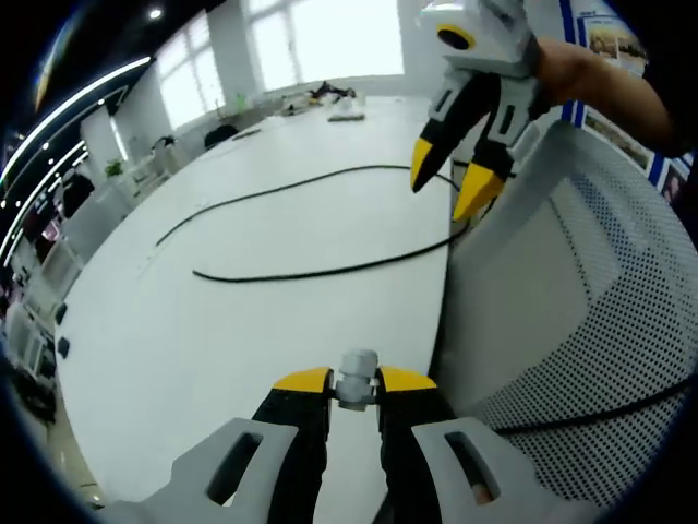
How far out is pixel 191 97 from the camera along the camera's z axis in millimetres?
2012

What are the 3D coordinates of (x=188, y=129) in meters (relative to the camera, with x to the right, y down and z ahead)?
(-2.544, -2.086, 2.422)

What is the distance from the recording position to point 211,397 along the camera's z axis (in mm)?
195

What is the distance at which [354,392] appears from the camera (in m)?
0.096

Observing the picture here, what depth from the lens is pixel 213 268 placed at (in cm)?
33.7

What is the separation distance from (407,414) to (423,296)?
211 millimetres

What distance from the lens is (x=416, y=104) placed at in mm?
1168

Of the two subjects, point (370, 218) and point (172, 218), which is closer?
point (370, 218)

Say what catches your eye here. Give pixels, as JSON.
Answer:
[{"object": "small grey cable gland", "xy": [358, 368]}, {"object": "black cable", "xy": [316, 273]}]

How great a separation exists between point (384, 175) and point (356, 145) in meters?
0.231

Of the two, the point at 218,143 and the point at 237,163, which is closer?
the point at 237,163

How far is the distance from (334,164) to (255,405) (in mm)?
537

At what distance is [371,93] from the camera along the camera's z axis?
1.767 metres

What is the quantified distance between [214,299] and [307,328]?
0.515 feet

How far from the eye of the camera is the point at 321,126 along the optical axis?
86.6cm

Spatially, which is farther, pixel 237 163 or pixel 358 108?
pixel 358 108

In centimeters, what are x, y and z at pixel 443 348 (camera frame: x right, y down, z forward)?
(10.3, 9.6, 23.5)

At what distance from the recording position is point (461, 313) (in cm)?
24.4
